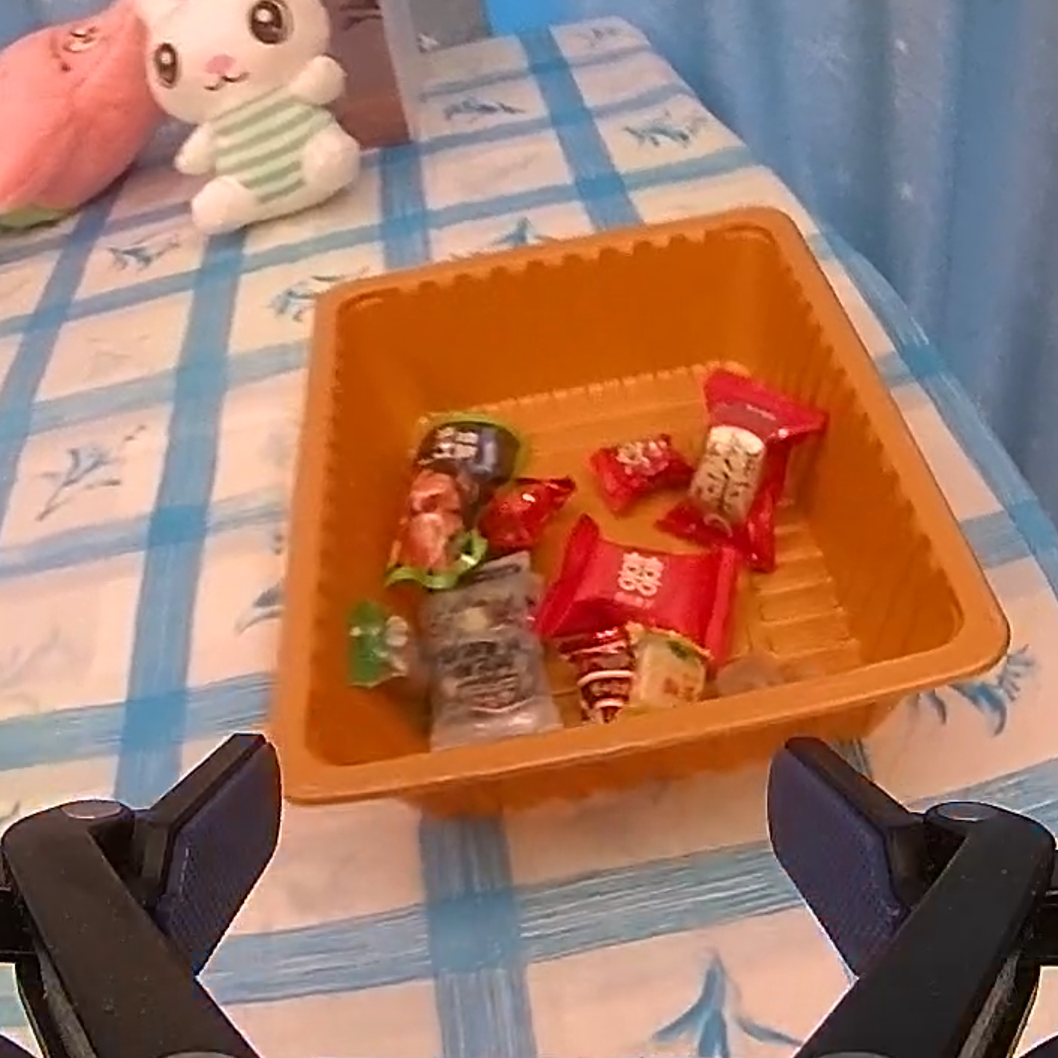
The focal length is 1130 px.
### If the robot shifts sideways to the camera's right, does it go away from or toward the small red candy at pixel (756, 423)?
toward

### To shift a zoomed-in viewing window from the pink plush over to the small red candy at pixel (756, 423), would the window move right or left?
right

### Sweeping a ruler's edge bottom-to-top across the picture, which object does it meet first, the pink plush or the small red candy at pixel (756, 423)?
the small red candy

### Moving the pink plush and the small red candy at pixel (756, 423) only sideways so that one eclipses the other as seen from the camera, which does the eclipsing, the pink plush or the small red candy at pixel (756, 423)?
the small red candy

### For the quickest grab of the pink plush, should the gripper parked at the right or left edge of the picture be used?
left

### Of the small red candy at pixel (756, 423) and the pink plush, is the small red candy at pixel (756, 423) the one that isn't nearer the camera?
no

